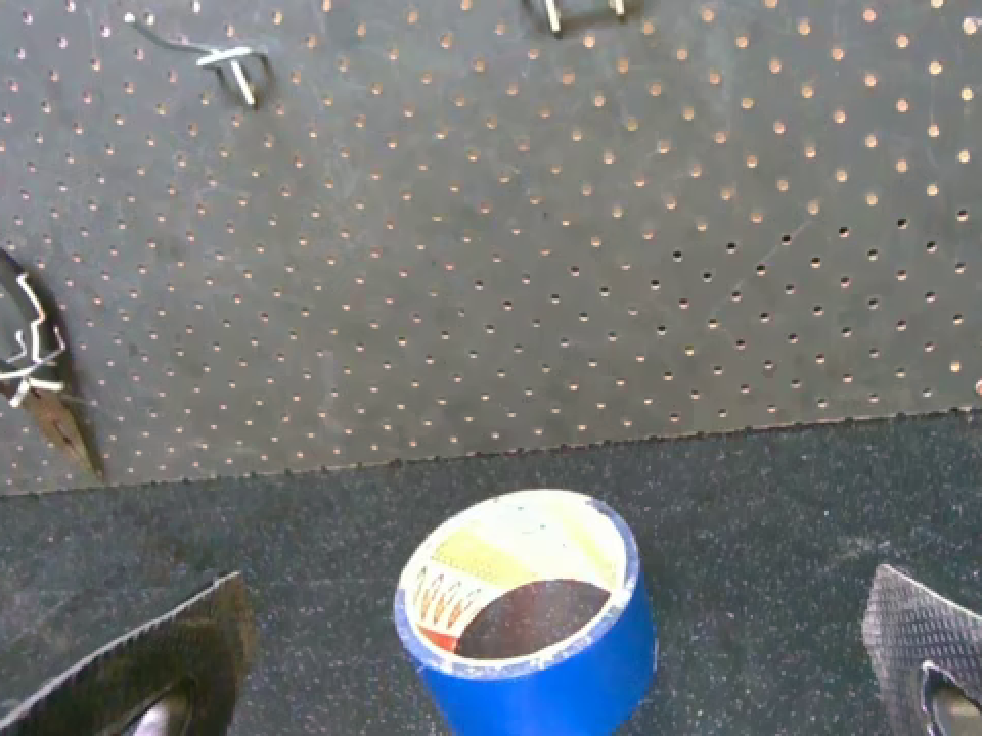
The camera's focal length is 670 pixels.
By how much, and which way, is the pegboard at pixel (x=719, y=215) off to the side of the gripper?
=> Right 7.1 centimeters.
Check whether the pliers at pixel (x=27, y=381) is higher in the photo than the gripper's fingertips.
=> Yes.
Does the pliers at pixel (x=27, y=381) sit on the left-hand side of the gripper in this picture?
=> Yes.
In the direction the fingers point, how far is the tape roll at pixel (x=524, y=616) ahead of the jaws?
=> 12.9 centimeters.
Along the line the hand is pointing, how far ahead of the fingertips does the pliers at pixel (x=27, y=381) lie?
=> 26.8 centimeters.
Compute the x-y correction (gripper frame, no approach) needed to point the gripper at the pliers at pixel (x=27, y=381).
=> Left 32.2 centimeters; down 11.8 centimeters.
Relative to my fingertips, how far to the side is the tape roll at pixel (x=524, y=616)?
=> Left 1.7 centimeters.
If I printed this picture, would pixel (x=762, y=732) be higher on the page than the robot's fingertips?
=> No.
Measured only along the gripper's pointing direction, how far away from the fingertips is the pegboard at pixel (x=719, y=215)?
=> 24.3 centimeters.
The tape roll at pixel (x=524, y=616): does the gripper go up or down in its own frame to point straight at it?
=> Down.
